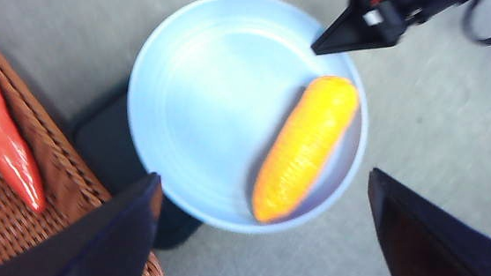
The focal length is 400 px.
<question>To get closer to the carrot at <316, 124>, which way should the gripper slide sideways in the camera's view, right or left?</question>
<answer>right</answer>
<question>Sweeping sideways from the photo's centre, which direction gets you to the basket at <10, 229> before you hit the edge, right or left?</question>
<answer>left</answer>
